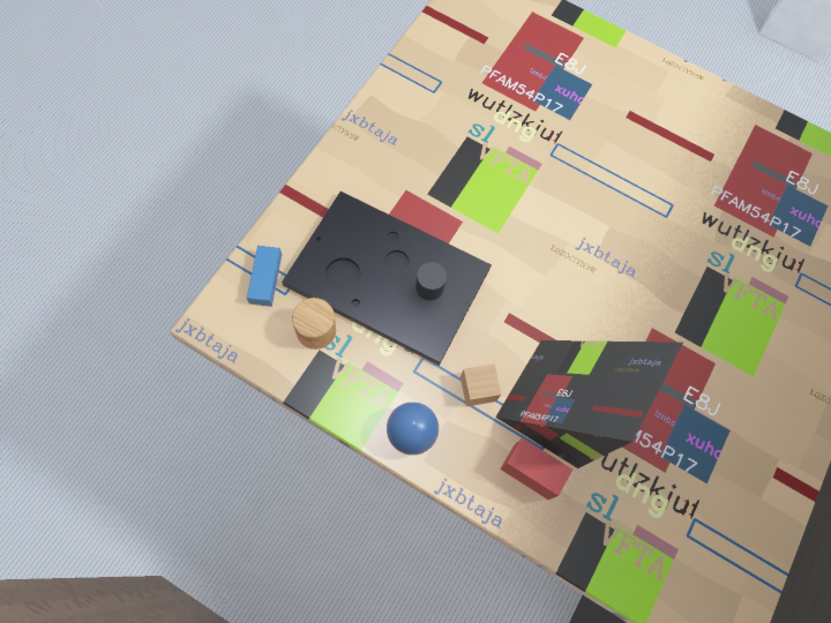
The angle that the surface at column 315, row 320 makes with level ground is 0°.
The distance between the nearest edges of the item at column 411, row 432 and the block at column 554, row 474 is 8cm.
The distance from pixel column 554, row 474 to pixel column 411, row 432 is 15cm.
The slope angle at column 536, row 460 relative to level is 0°.
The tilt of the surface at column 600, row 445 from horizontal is 90°.
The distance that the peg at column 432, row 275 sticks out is 3cm.
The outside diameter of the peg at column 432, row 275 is 3cm.
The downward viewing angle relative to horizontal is 69°.
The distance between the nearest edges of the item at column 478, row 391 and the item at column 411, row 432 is 4cm.
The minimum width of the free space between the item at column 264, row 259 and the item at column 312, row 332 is 4cm.
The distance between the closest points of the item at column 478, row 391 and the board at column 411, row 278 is 3cm.
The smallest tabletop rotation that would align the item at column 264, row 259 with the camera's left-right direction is 84°.
